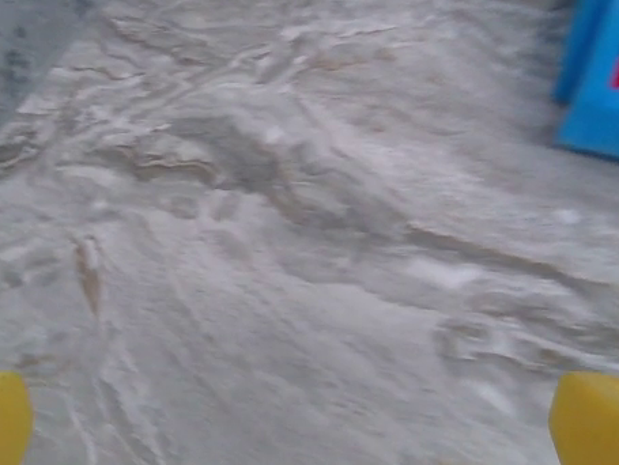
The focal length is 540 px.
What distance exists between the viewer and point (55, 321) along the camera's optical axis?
0.267 m

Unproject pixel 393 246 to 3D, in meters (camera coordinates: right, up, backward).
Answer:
(0.045, -0.007, -0.291)

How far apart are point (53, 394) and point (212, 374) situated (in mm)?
75

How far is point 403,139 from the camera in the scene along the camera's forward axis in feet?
1.097

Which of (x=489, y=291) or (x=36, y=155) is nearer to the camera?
(x=489, y=291)

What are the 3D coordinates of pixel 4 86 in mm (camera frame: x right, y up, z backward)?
(-249, 119, -415)

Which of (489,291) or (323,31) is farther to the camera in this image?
(323,31)

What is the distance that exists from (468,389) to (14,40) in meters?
0.421

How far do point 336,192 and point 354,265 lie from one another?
0.050m

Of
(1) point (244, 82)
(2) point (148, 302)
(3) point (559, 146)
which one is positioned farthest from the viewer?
(1) point (244, 82)

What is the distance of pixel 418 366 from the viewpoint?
255 mm

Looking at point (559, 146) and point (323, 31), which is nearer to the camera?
point (559, 146)

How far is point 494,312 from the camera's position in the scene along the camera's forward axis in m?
0.270

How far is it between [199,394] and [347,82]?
22.7 cm

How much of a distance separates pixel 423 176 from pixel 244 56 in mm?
162

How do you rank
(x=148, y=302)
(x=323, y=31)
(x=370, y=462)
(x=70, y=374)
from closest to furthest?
(x=370, y=462) < (x=70, y=374) < (x=148, y=302) < (x=323, y=31)

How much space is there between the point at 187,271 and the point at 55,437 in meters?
0.098

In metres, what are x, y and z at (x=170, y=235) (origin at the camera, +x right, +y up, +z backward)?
(-0.078, -0.002, -0.295)

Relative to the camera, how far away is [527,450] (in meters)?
0.235

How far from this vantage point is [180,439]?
237mm

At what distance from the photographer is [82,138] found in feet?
1.110

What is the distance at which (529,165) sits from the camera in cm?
32.2

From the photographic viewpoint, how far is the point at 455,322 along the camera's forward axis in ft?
0.876
